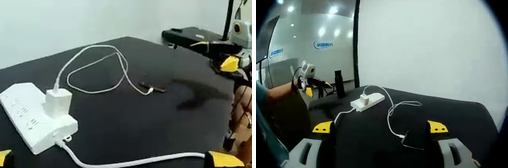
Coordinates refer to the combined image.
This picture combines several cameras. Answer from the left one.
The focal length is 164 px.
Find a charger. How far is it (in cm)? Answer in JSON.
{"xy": [58, 103], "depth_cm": 28.1}
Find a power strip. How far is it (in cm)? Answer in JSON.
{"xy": [35, 116], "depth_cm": 28.2}
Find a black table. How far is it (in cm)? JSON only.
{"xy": [165, 128], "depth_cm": 32.4}
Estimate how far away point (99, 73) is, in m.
0.539
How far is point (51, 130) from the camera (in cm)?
25.8
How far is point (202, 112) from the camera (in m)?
0.370
